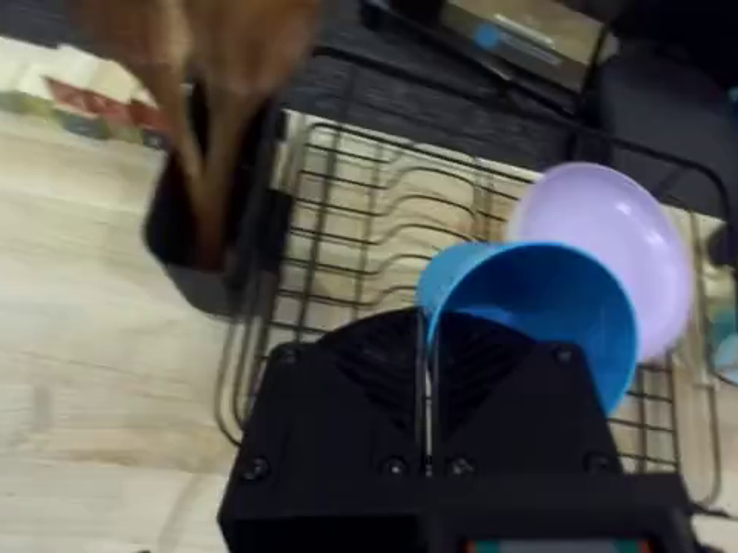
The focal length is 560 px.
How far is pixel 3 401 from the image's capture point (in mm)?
394

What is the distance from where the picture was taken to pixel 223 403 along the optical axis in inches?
16.71

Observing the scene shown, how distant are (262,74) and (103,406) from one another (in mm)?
254

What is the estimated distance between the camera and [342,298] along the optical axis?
47.2 centimetres

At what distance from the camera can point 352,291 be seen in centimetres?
47.7

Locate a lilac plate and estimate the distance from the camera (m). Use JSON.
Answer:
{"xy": [637, 246], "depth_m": 0.501}

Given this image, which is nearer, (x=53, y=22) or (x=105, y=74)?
(x=105, y=74)

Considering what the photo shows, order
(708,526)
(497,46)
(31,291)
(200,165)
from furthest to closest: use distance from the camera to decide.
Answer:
(497,46) > (708,526) > (31,291) > (200,165)

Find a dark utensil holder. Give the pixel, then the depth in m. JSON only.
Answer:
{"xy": [199, 229], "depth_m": 0.358}

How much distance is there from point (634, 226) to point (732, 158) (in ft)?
2.390

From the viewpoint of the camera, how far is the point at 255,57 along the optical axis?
30.1 cm

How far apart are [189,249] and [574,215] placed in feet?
1.078

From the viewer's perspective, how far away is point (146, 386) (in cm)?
41.7

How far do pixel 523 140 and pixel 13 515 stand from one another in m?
1.319

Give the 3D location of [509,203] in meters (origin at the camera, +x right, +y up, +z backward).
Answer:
(0.139, 0.072, -0.544)

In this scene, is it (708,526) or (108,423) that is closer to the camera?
(108,423)

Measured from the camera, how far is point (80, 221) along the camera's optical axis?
0.447m

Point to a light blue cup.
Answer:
(545,317)

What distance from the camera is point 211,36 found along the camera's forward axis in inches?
11.44

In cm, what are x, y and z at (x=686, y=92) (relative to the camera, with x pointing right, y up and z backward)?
(63.6, 36.9, -107.0)
